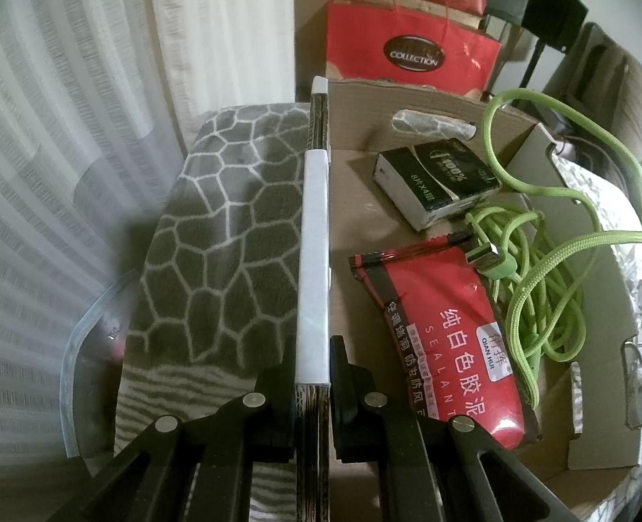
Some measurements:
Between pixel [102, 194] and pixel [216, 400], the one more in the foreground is pixel [216, 400].
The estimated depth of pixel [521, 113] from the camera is 6.3in.
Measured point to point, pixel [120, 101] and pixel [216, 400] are 10.2in apart.
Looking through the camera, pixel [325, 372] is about 3.0in away.
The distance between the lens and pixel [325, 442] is 2.8in.
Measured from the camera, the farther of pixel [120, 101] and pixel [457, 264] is pixel [120, 101].
